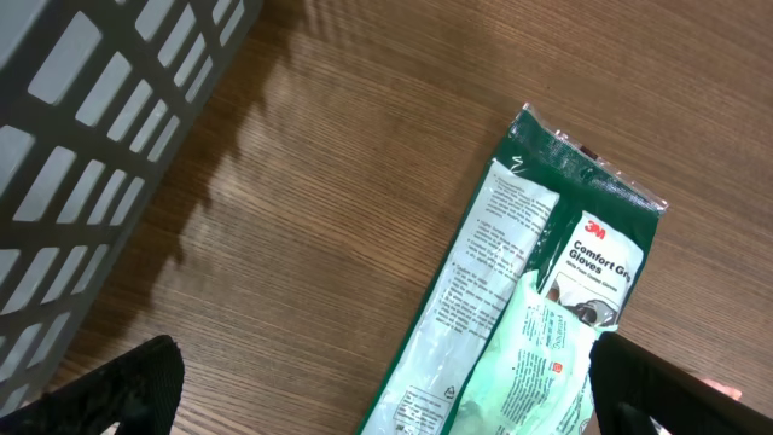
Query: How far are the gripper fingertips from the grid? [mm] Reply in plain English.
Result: The gap between the jaw tips and the grid is about 134 mm.
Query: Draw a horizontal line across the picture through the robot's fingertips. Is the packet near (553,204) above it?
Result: Yes.
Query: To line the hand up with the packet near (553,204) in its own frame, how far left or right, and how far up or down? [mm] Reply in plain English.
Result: The alignment correction needed for the packet near (553,204) in the gripper's own frame is 115 mm to the right and 38 mm down.
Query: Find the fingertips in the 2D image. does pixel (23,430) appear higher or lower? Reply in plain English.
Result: In the 2D image, pixel (23,430) appears lower than the fingertips.
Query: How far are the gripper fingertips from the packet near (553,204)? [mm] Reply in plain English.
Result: The gap between the jaw tips and the packet near (553,204) is about 214 mm.
